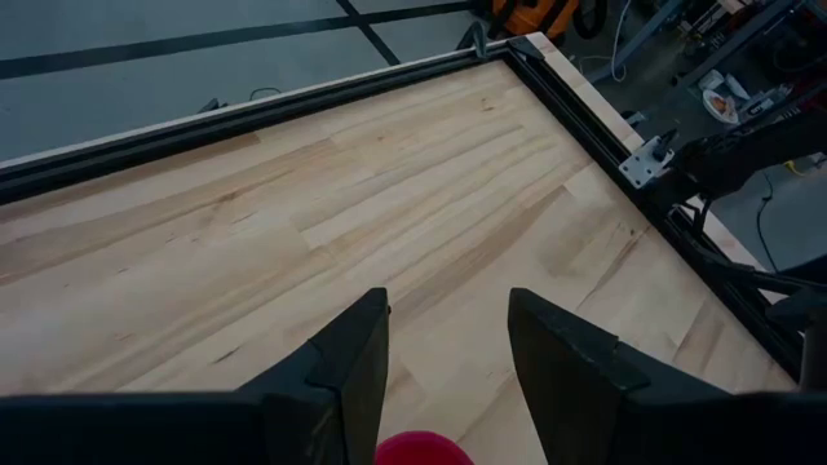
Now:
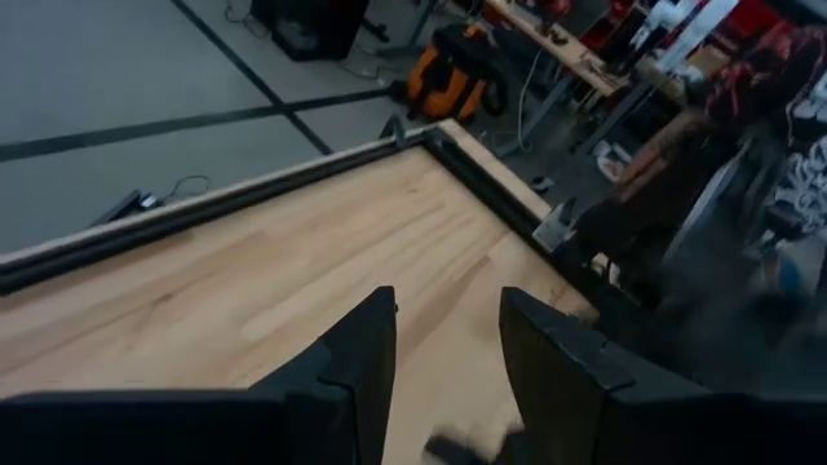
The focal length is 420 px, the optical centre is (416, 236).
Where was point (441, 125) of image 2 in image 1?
[527, 37]
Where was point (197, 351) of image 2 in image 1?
[259, 252]
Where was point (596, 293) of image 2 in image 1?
[682, 238]
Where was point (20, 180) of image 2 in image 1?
[115, 83]
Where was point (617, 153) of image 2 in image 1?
[730, 86]
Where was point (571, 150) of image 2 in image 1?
[672, 82]
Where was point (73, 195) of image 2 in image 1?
[160, 101]
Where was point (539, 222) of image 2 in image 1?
[628, 155]
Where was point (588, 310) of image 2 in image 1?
[670, 252]
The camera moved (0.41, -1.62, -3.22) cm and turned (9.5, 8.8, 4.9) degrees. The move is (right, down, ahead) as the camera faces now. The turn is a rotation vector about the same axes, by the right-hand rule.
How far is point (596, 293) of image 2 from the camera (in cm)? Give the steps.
Same point in image 1: (682, 238)
Lens distortion: small
Corrected for the turn = (682, 238) rotated by (-9.5, -8.8, -4.9) degrees = (603, 287)
Disparity in x = 603 - 596 = 7 px, too small to triangulate
Depth by eye: about 78.4 cm
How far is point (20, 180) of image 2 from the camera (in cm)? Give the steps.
Same point in image 1: (115, 83)
Lens distortion: small
Corrected for the turn = (115, 83) rotated by (-9.5, -8.8, -4.9) degrees = (11, 174)
Disparity in x = 11 - 20 = -9 px, too small to triangulate
Depth by eye: about 128.0 cm
